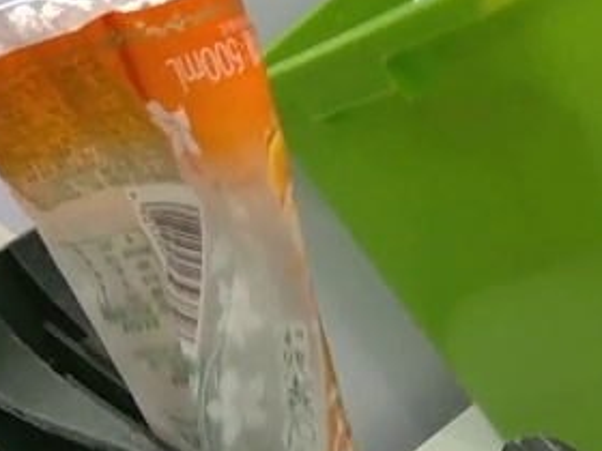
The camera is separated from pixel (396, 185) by 613 mm.
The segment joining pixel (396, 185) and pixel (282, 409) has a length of 454 mm.
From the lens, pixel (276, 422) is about 168 mm away.
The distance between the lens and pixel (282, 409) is 167 mm.
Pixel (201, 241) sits 163 mm from the camera.
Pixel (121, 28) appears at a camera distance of 146 mm.
